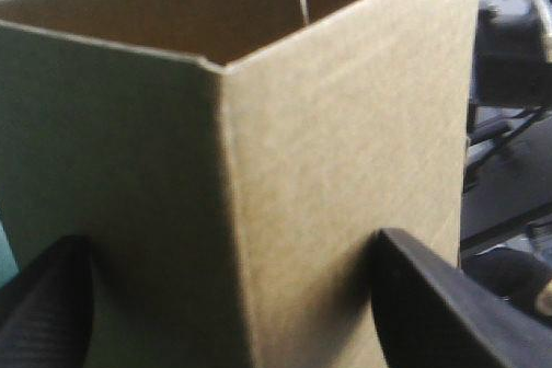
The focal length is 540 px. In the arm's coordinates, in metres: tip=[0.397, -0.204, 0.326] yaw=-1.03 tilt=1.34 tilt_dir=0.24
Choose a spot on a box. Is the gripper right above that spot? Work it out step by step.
Box: at (320, 168)
Where the gripper would land: (234, 270)
Error right in the picture: about -0.020 m (as if seen from straight overhead; perspective puts the point's pixel right of the landing spot)
Error up in the picture: about -0.003 m
Picture right, in the arm's axes = (cos(yaw), sin(yaw)) = (cos(-1.03), sin(-1.03)) = (0.515, -0.857)
Picture up, in the arm's axes = (-sin(yaw), cos(yaw)) = (0.857, 0.515)
Move = error right * picture right + error up * picture up = -0.020 * (0.515, -0.857) + (-0.003) * (0.857, 0.515) = (-0.013, 0.016) m
Goal = tip + move = (0.397, -0.204) + (-0.013, 0.016) = (0.384, -0.188) m
Length of the move = sqrt((-0.013)^2 + 0.016^2) = 0.021 m
Lined up (within 0.02 m)? 0.021 >= 0.02, so no
